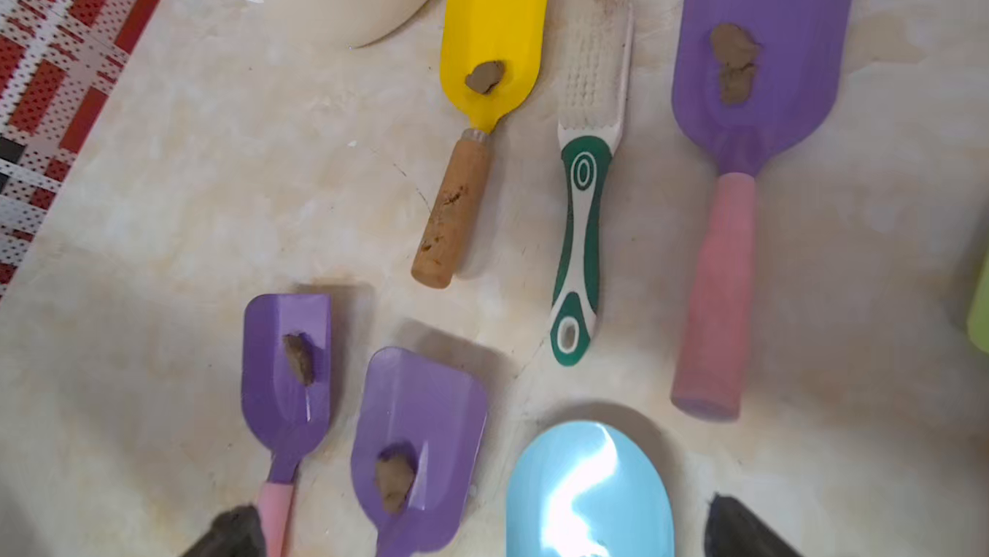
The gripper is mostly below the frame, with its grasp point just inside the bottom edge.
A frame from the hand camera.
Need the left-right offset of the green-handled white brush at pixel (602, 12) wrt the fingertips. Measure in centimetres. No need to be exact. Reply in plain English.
The side offset from the fingertips to the green-handled white brush at pixel (602, 12) works out to 7 centimetres to the right.
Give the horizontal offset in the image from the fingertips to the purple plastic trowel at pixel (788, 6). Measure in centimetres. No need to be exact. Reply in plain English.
The left-right offset of the purple plastic trowel at pixel (788, 6) with respect to the end effector is 14 centimetres to the right.
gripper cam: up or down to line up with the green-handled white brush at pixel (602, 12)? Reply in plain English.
In the camera picture, the jaws need to travel toward the green-handled white brush at pixel (602, 12) by going up.
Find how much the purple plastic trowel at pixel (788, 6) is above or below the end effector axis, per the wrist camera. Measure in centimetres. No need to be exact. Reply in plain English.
Measured in the wrist cam image, the purple plastic trowel at pixel (788, 6)'s vertical distance from the end effector's aim line is 9 centimetres up.
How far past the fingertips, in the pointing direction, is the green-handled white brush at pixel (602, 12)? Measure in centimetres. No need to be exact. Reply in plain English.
The approach depth from the fingertips to the green-handled white brush at pixel (602, 12) is about 26 centimetres.
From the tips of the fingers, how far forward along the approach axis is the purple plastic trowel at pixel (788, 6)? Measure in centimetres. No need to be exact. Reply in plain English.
The purple plastic trowel at pixel (788, 6) lies ahead of the gripper tips, along the gripper axis, by 20 centimetres.
